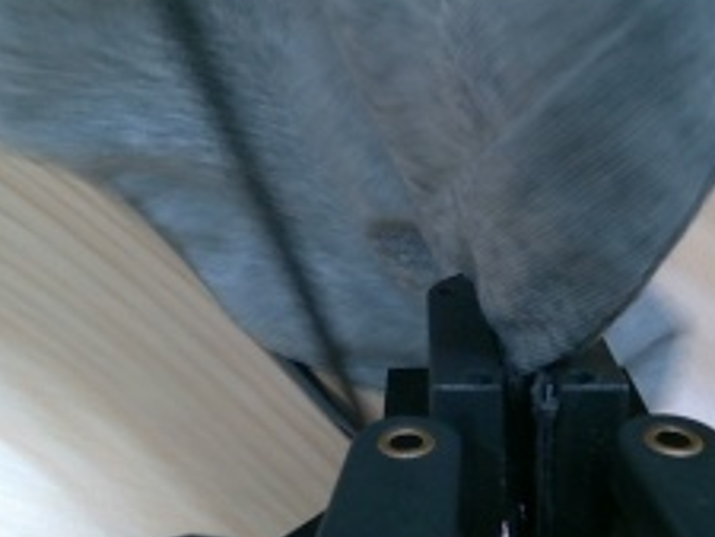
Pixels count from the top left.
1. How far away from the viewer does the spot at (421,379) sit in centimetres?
approximately 9.0 cm
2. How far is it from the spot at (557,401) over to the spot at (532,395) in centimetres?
approximately 0.6 cm
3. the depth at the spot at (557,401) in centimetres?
approximately 7.6 cm
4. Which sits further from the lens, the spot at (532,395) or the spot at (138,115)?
the spot at (138,115)
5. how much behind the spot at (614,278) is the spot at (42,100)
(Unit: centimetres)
approximately 9.1 cm
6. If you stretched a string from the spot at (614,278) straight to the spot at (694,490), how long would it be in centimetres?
approximately 3.0 cm
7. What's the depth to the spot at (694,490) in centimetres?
approximately 6.0 cm
